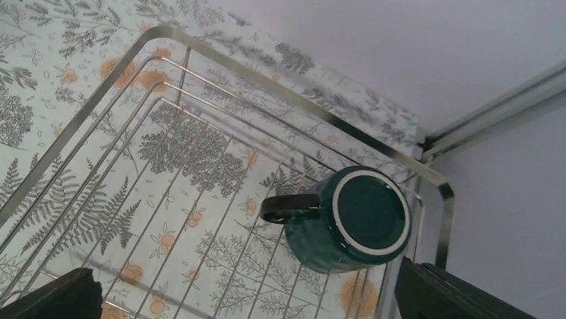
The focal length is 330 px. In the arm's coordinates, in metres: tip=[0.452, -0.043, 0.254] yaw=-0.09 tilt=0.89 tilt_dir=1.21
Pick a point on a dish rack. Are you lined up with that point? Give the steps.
Dish rack: pixel (208, 286)
Where the gripper would land if it went straight down: (180, 298)
Gap right in the image ≈ 0.026 m
Gap up in the image ≈ 0.011 m
Image right, in the arm's axes = (cos(yaw), sin(yaw)) = (cos(-0.09), sin(-0.09)) = (0.996, -0.090)
Image up, in the arm's axes = (-sin(yaw), cos(yaw)) = (0.090, 0.996)
Move = gap right × image right + gap up × image up = 0.026 × (0.996, -0.090) + 0.011 × (0.090, 0.996) = (0.027, 0.009) m
New position = tip + move = (0.452, -0.043) + (0.027, 0.009) = (0.479, -0.034) m
Distance to move = √(0.027² + 0.009²) = 0.028 m
Lined up (within 0.02 m)? 0.028 ≥ 0.02, so no
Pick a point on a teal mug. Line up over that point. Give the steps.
Teal mug: pixel (347, 221)
Where the gripper would land if it went straight down: (180, 298)
Gap right in the image ≈ 0.112 m
Gap up in the image ≈ 0.055 m
Image right, in the arm's axes = (cos(yaw), sin(yaw)) = (cos(-0.09), sin(-0.09)) = (0.996, -0.090)
Image up, in the arm's axes = (-sin(yaw), cos(yaw)) = (0.090, 0.996)
Move = gap right × image right + gap up × image up = 0.112 × (0.996, -0.090) + 0.055 × (0.090, 0.996) = (0.117, 0.045) m
New position = tip + move = (0.452, -0.043) + (0.117, 0.045) = (0.569, 0.002) m
Distance to move = √(0.117² + 0.045²) = 0.125 m
Lined up already (within 0.02 m)? 0.125 ≥ 0.02, so no
